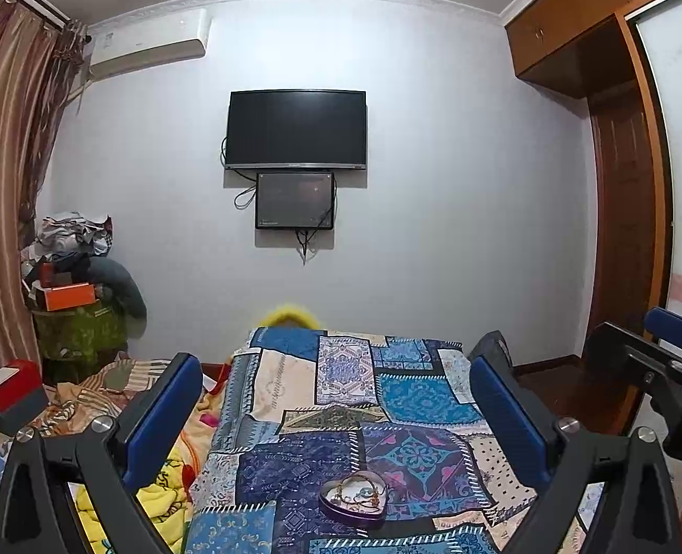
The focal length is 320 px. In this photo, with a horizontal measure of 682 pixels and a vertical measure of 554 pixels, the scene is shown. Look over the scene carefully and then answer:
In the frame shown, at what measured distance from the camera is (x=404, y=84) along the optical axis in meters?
1.583

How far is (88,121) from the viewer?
1.426 metres

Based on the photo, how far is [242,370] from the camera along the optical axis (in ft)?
2.722

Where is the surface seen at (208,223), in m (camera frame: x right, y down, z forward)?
(-0.715, -0.285, 1.612)

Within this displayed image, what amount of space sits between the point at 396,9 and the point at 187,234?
74.70 inches

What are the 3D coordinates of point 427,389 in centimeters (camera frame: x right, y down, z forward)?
(25.2, 32.9, 87.8)

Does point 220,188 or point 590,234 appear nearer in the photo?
point 220,188

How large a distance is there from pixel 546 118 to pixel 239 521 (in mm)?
2515

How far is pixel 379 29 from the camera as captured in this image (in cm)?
151.5

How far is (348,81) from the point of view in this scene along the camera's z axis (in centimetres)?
155.8

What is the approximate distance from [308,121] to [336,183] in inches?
14.18

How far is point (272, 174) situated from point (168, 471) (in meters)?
1.387

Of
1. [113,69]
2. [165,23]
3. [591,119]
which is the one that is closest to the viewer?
[165,23]

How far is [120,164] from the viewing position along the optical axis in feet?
4.931

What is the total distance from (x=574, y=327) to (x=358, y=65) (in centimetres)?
232.8

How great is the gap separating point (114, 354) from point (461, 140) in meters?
2.368

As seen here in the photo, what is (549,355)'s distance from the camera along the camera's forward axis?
6.405 feet

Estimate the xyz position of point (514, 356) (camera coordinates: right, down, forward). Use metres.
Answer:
(1.177, 0.546, 1.913)

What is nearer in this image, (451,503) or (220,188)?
(451,503)

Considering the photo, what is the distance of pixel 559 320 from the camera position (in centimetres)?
190.8

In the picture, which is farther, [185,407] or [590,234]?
[590,234]

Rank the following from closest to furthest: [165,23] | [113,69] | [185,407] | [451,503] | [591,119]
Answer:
[185,407]
[451,503]
[165,23]
[113,69]
[591,119]

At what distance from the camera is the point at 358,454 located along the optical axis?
50.4 centimetres
